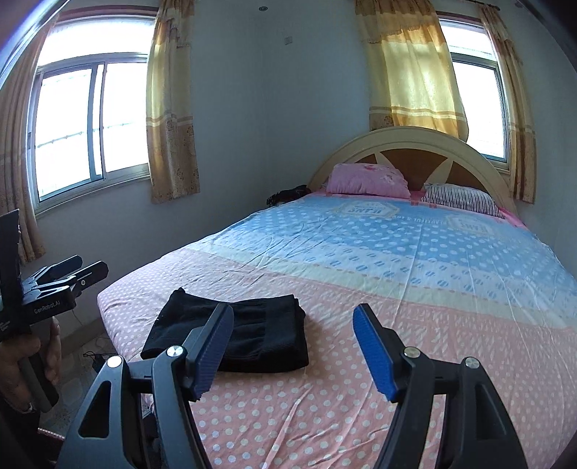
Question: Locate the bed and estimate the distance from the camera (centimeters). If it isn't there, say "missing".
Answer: column 416, row 260, 58.3 cm

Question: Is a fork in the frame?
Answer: no

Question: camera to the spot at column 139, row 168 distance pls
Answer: about 127.2 cm

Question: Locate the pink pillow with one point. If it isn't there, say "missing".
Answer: column 368, row 179

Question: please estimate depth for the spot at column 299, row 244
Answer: about 75.5 cm

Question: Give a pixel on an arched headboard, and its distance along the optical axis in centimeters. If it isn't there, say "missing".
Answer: column 413, row 142, 148.0 cm

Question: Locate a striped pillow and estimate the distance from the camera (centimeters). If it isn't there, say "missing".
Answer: column 461, row 200, 114.8 cm

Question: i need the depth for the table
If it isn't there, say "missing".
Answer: missing

